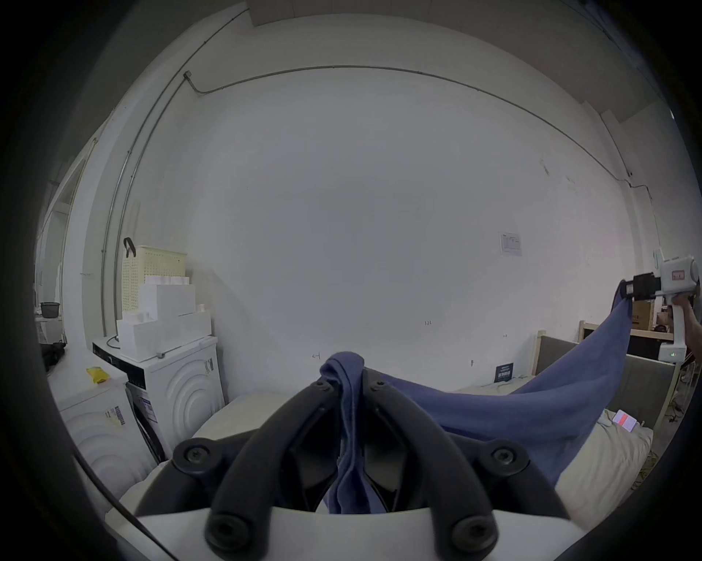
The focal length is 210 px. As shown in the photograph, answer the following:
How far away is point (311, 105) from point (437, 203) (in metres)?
1.216

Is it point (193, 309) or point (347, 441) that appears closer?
point (347, 441)

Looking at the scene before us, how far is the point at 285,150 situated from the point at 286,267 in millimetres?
818

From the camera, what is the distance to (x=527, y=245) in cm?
117.8

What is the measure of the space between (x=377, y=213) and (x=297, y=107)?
3.623ft

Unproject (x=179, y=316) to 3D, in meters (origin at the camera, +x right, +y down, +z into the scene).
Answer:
(-0.845, 0.175, 0.780)

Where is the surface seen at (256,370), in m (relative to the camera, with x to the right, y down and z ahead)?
(-0.594, 0.562, 1.134)

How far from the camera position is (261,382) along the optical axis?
1129 mm

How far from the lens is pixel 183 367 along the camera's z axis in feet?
2.299

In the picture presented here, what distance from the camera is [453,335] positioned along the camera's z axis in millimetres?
1149

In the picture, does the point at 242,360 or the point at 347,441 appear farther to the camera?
the point at 242,360

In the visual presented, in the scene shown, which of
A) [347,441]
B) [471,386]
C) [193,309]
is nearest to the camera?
[347,441]

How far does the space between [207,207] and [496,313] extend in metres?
2.116

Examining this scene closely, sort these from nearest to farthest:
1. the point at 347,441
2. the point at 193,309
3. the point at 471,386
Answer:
1. the point at 347,441
2. the point at 193,309
3. the point at 471,386

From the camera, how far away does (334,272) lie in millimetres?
1165

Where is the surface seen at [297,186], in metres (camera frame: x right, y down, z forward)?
(-0.341, -0.591, 1.184)

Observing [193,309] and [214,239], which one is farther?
[214,239]

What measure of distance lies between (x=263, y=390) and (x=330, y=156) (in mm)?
1564

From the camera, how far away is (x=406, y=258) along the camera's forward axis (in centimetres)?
116.9

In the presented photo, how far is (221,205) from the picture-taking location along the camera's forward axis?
1.179 metres

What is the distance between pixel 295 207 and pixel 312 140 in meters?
0.520

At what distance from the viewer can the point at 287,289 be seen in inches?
45.68

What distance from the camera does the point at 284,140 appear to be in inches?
47.00
